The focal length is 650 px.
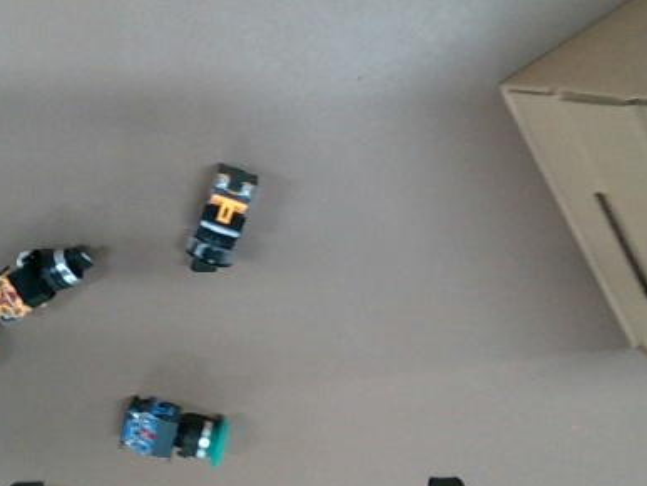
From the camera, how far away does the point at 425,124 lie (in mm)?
470

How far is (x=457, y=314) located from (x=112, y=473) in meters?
0.31

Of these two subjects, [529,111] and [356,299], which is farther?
[356,299]

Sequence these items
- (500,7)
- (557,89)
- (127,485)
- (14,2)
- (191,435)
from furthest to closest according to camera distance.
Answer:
(127,485), (191,435), (500,7), (14,2), (557,89)

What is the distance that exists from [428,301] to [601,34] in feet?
0.72

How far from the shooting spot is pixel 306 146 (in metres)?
0.47

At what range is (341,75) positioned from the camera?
45.5cm

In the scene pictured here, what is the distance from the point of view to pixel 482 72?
0.46m

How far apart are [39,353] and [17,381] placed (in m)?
0.03

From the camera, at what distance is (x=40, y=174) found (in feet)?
1.48

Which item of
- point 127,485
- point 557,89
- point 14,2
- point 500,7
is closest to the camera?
point 557,89

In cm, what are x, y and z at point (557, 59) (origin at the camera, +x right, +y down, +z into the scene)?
(15.3, -12.1, 43.6)

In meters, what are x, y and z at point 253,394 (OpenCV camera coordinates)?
(-0.056, 0.121, 0.511)

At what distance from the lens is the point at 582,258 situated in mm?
510

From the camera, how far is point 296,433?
20.64 inches

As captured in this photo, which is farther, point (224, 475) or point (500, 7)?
point (224, 475)

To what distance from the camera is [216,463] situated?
489 millimetres

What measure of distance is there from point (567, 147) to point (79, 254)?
0.34 m

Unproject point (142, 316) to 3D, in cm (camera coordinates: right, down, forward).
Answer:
(-13.8, 5.6, 48.5)

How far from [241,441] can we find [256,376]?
60mm

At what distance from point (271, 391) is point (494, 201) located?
0.23 meters

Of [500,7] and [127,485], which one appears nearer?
[500,7]

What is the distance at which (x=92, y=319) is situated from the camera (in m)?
0.48
